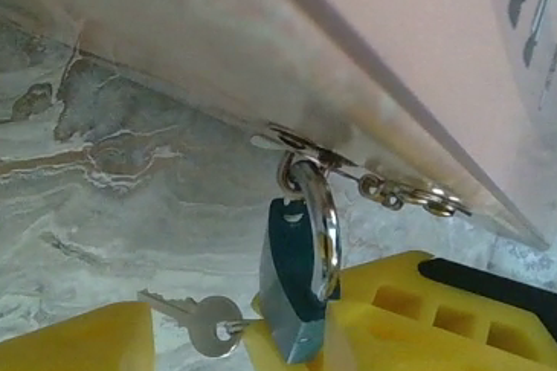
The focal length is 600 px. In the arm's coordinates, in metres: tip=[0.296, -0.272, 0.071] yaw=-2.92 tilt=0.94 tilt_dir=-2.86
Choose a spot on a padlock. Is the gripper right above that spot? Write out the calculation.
Padlock: at (302, 245)
Where the gripper would land: (15, 213)
Gap right in the picture ≈ 0.025 m
Gap up in the picture ≈ 0.001 m
Picture right, in the arm's axes = (cos(yaw), sin(yaw)) = (cos(-2.92), sin(-2.92)) = (-0.976, -0.220)
Picture up, in the arm's axes = (-sin(yaw), cos(yaw)) = (0.220, -0.976)
Move = gap right · picture right + gap up · picture up = 0.025 · (-0.976, -0.220) + 0.001 · (0.220, -0.976) = (-0.024, -0.006) m
Goal = tip + move = (0.296, -0.272) + (-0.024, -0.006) = (0.272, -0.278) m
Distance to move = √((-0.024)² + (-0.006)²) = 0.025 m
Lined up (within 0.02 m)? 0.025 ≥ 0.02, so no
